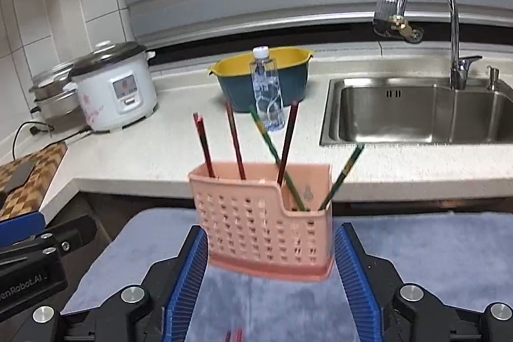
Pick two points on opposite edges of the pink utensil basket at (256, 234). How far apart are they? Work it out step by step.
Actual span ~ 15.8 cm
Edge pixels: (259, 276), (262, 163)
Span in the image = sqrt((262 - 259)**2 + (276 - 163)**2) = 113 px
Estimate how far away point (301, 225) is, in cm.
37.6
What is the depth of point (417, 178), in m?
0.471
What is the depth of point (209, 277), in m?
0.428
